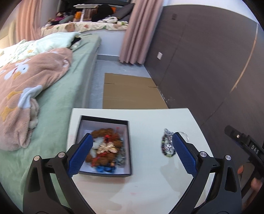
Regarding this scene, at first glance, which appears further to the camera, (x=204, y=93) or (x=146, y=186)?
(x=204, y=93)

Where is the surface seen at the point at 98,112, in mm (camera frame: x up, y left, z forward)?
(-19, 99, 287)

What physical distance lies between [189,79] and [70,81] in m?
0.892

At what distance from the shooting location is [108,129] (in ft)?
0.749

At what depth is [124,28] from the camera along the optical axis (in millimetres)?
1233

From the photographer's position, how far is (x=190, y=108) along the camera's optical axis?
0.778 m

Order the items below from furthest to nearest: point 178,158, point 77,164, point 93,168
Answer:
1. point 178,158
2. point 93,168
3. point 77,164

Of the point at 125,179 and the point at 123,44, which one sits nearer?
the point at 125,179

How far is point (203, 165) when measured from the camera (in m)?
0.049

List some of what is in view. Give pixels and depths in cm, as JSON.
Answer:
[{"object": "black box", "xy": [105, 121], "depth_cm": 21.4}, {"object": "white table", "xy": [145, 189], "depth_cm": 16.7}, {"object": "gold butterfly brooch", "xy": [107, 148], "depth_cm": 19.3}, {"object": "bed", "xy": [54, 92], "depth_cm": 29.5}, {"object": "dark panelled wall", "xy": [206, 65], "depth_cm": 59.1}]

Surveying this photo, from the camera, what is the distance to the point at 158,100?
44.67 inches

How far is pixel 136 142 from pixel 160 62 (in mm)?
1258

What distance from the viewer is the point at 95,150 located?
0.196 m

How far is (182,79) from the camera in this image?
0.878 meters

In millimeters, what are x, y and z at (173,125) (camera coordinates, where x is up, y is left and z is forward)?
(-67, -143, 320)

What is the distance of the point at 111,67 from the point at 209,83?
1308 millimetres

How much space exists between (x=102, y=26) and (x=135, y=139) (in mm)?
1632

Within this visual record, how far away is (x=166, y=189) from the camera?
0.559 ft
